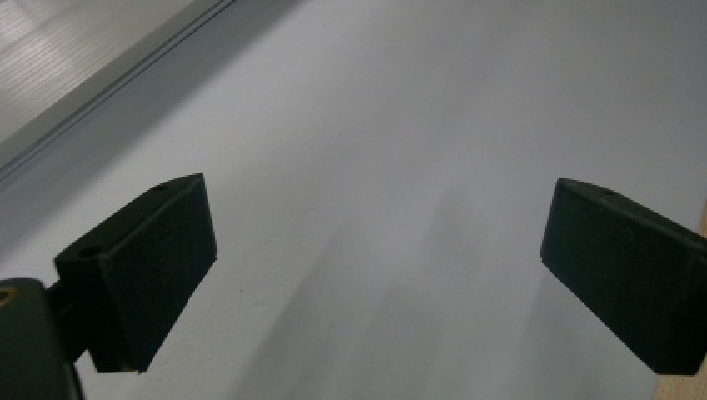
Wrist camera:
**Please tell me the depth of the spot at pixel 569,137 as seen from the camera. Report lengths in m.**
Looks like 0.164 metres.

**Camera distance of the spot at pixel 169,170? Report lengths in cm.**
It's roughly 16.9 centimetres from the lens.

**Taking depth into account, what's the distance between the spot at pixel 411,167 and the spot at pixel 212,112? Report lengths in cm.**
Best guess: 10.6 centimetres.

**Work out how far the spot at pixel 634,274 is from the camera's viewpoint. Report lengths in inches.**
Maybe 2.6 inches.

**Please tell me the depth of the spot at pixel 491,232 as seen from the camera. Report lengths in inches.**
Its depth is about 5.6 inches.

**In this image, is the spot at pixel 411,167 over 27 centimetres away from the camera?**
nope

